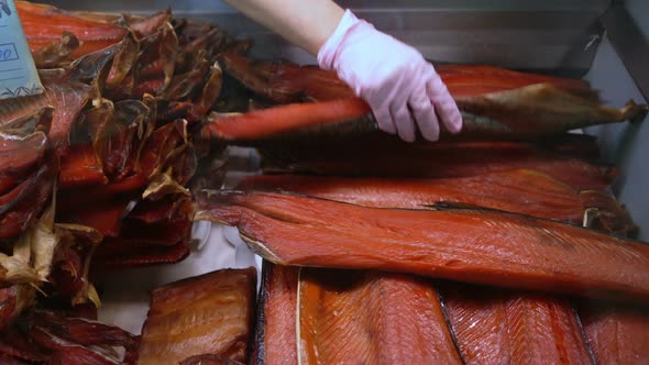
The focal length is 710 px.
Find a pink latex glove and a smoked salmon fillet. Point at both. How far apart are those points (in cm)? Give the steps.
Pink latex glove: pixel (391, 79), depth ~ 73.1 cm
Smoked salmon fillet: pixel (455, 189), depth ~ 78.4 cm
Difference in the image plane ~ 13.6 cm
Depth difference = 78.4 - 73.1 = 5.3 cm
Distance = sqrt(difference in the image plane**2 + depth difference**2) = sqrt(13.6**2 + 5.3**2) = 14.6 cm
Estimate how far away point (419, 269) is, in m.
0.67
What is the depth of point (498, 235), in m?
0.68
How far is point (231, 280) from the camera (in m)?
0.76
